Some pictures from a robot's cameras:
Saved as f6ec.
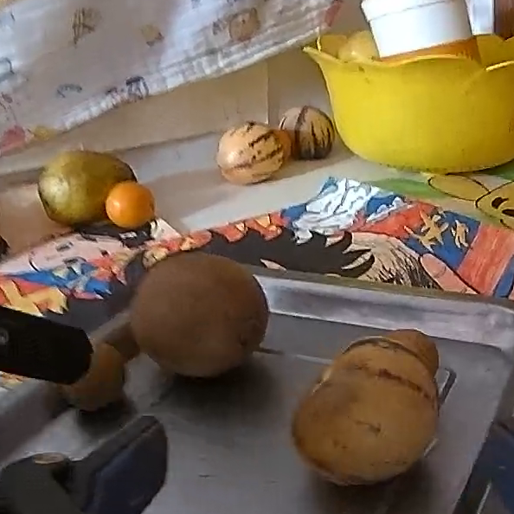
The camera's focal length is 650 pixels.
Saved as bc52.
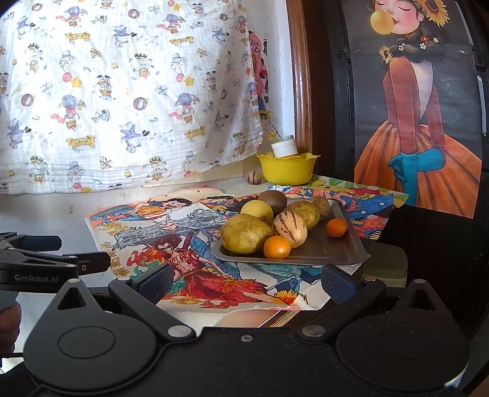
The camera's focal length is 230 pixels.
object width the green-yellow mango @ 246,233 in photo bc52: 57 mm
